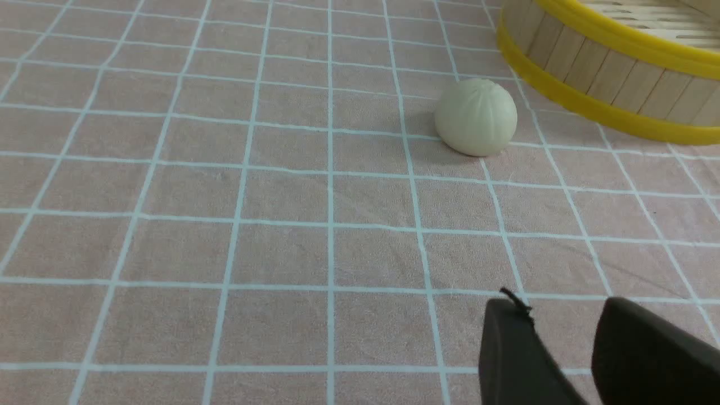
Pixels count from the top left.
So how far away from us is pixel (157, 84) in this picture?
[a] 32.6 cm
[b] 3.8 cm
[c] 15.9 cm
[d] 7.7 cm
[a] 32.6 cm
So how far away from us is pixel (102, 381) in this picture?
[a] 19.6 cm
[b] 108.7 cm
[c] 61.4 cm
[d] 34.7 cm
[a] 19.6 cm
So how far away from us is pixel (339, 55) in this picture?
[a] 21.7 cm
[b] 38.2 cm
[b] 38.2 cm
